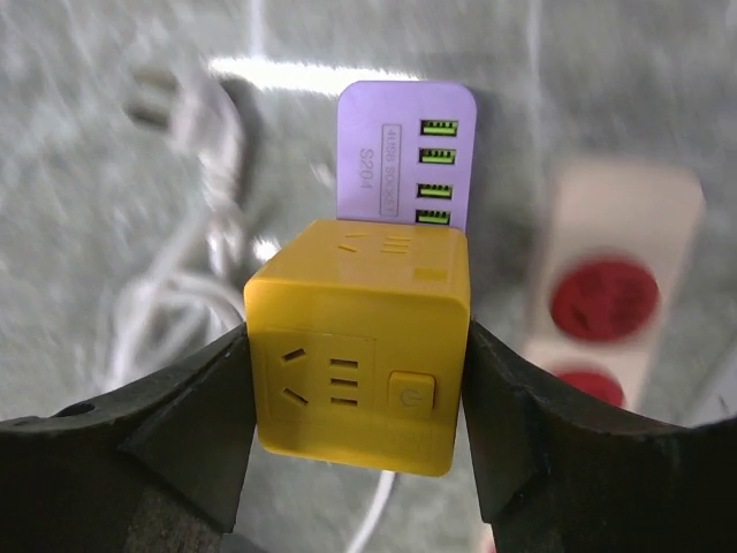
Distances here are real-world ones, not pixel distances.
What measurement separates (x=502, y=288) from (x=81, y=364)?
9.71 inches

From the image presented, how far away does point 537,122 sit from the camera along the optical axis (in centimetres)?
17.4

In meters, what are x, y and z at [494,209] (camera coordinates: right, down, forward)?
(0.049, -0.027, 0.188)

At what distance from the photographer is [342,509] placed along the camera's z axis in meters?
0.263

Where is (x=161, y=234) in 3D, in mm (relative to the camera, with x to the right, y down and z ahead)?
(-108, -20, 225)

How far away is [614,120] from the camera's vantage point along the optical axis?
0.168m

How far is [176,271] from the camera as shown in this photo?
0.230 meters

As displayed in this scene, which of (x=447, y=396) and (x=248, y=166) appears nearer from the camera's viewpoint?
(x=447, y=396)

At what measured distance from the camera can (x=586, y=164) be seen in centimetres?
17.5

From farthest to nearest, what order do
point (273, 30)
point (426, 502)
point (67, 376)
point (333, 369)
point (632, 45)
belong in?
point (67, 376)
point (426, 502)
point (273, 30)
point (632, 45)
point (333, 369)

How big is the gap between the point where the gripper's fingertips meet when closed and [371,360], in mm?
32

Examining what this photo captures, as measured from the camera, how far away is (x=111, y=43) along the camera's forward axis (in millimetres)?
198

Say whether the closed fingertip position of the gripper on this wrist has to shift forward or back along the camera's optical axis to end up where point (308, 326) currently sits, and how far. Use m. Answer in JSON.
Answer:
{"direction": "back", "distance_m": 0.032}

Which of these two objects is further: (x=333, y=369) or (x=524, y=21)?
(x=524, y=21)

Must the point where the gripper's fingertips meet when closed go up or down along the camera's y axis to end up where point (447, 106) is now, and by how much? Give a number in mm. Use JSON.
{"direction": "up", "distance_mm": 75}

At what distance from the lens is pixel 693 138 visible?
165mm

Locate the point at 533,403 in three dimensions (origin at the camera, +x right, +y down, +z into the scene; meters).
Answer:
(0.028, 0.023, 0.080)

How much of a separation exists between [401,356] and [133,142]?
0.176 meters

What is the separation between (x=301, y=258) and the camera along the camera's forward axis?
0.130 metres

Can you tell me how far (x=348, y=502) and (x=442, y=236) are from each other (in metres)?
0.186

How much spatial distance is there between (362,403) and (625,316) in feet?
0.336

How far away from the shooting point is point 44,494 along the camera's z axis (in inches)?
2.18

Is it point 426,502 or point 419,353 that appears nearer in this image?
point 419,353

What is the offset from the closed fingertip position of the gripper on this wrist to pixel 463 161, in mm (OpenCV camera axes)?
(35, -57, 7)

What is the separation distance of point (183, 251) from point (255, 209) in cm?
4.7

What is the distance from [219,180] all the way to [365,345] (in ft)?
0.401

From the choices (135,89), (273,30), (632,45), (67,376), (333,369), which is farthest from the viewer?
(67,376)
